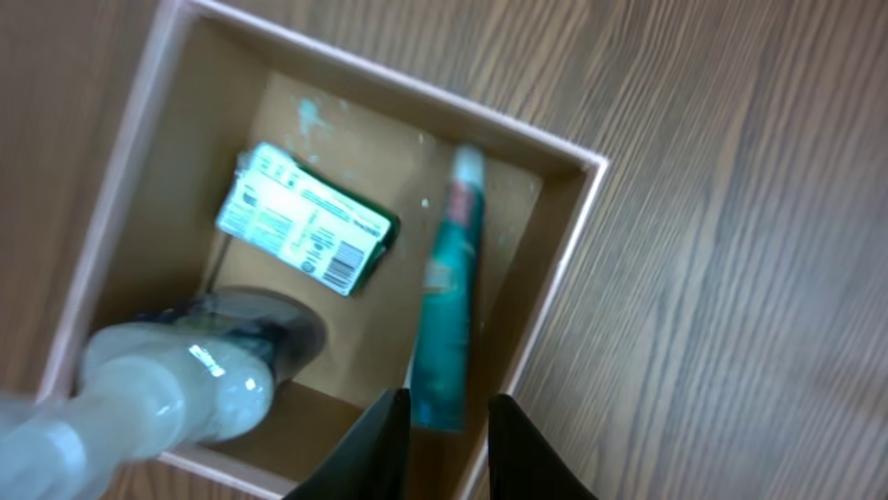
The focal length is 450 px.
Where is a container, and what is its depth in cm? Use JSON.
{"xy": [242, 84], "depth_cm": 24.1}
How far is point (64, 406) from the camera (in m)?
0.137
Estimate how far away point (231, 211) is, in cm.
25.1
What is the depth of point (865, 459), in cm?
30.1
